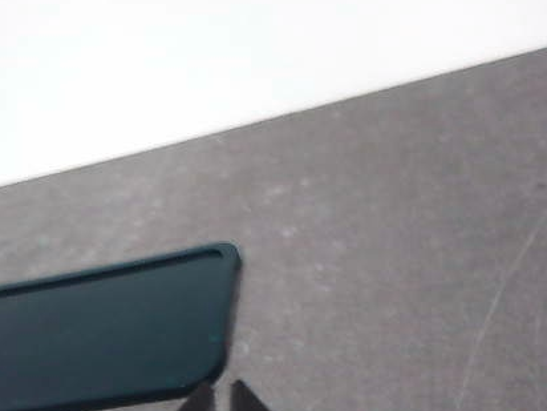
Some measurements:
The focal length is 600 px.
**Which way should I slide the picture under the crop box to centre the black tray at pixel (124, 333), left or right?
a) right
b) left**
a)

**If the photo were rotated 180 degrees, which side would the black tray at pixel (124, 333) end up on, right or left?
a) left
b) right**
b)

